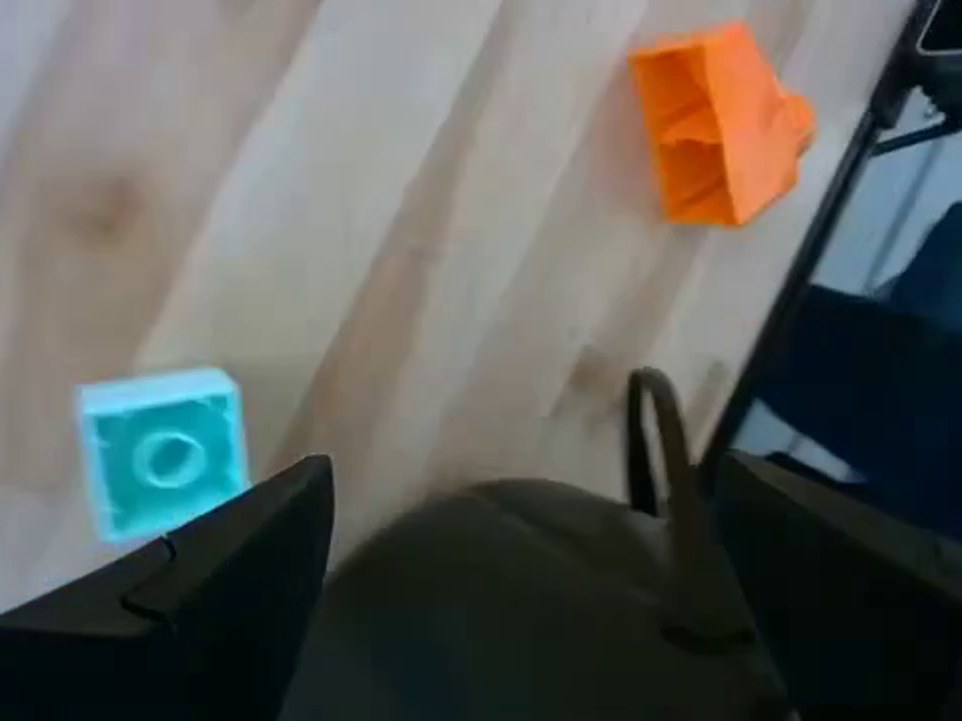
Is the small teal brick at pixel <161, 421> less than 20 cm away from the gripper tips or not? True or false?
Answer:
true
